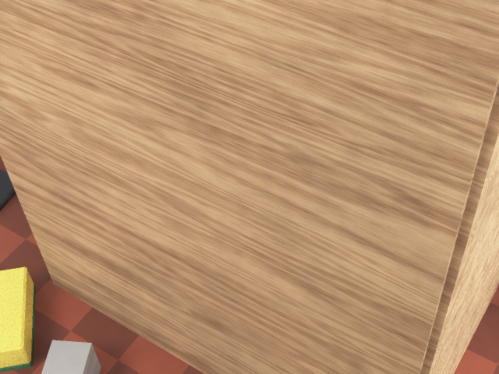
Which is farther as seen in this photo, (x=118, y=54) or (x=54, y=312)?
(x=54, y=312)

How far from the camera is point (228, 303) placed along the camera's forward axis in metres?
0.507

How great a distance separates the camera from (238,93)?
1.157 feet

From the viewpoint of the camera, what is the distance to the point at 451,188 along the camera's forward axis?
314mm

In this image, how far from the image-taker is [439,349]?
1.384 feet

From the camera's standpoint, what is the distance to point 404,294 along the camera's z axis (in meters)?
0.384

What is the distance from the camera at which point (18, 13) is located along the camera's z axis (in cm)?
41.7

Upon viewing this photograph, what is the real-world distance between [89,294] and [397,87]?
43.7 cm

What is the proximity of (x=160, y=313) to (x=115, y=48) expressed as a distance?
0.883 feet

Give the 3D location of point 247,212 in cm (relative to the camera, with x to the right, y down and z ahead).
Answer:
(-0.1, 1.5, 41.7)

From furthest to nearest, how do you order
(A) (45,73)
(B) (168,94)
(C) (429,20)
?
(A) (45,73)
(B) (168,94)
(C) (429,20)

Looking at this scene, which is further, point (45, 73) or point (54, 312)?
point (54, 312)

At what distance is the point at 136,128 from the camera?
0.426 meters

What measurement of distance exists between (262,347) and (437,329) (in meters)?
0.165

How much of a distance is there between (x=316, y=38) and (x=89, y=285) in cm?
40.6

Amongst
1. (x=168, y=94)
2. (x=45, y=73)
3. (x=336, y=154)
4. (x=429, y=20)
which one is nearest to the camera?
(x=429, y=20)

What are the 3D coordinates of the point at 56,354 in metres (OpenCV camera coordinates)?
(-0.157, 0.136, 0.595)

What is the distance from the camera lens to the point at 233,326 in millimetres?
528

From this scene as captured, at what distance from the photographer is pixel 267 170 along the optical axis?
1.247ft

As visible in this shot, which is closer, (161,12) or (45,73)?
(161,12)

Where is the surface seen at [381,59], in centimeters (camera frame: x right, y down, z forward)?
(5.2, -5.1, 28.9)

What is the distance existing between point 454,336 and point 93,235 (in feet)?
0.902

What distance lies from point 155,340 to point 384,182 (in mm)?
361
